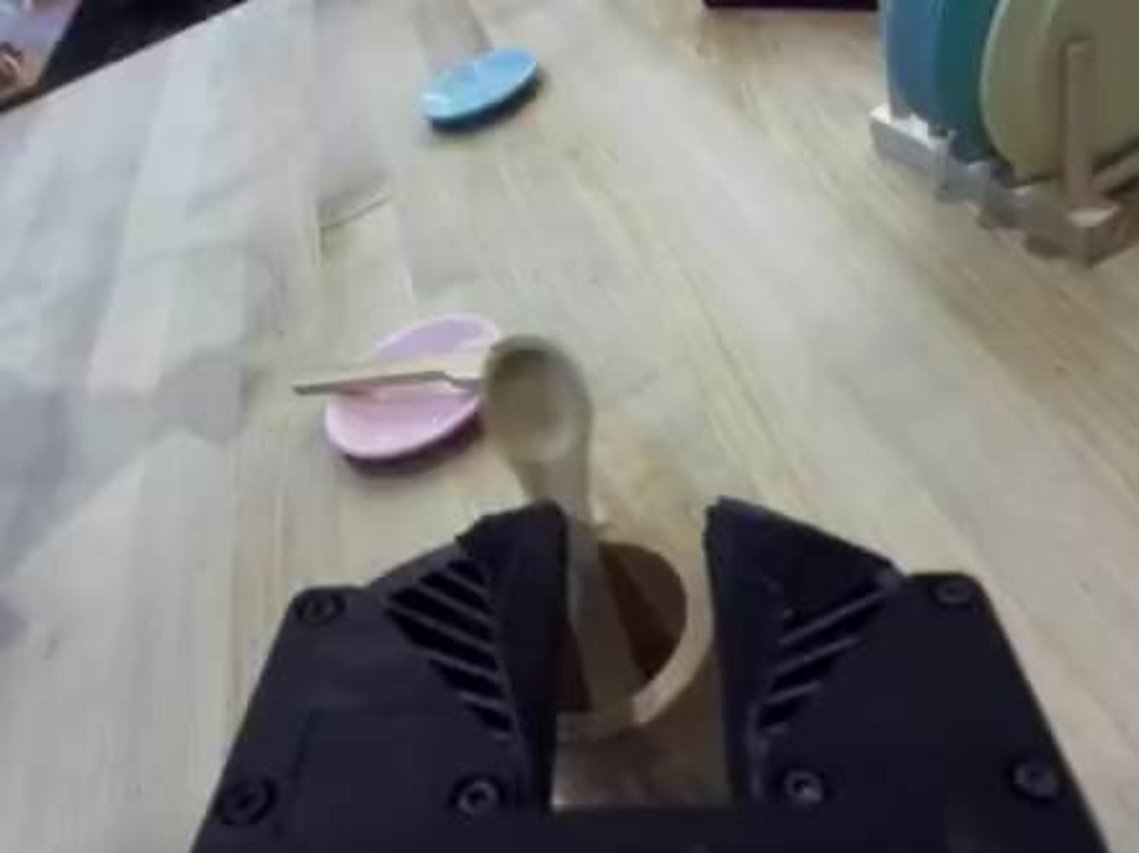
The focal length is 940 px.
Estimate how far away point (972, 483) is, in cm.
27.1
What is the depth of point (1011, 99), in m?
0.290
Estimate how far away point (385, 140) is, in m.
0.587
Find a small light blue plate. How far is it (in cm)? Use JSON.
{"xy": [478, 86], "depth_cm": 58.1}
